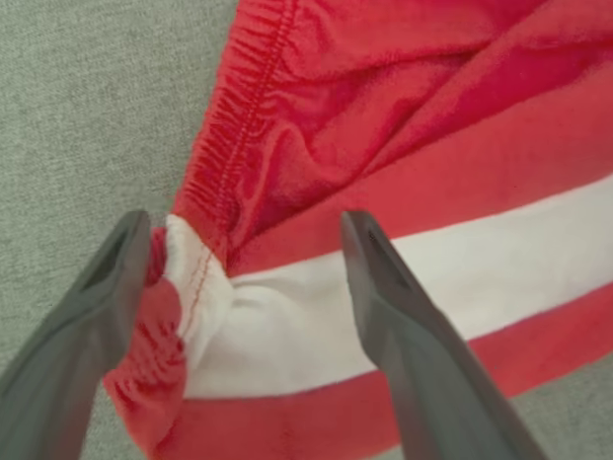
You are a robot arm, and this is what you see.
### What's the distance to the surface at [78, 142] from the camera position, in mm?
129

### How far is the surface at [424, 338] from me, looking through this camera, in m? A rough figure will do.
0.08

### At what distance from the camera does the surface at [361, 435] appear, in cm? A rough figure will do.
13

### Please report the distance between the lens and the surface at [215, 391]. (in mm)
124

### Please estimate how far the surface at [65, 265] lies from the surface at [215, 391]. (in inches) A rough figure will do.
2

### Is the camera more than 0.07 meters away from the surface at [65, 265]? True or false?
True.

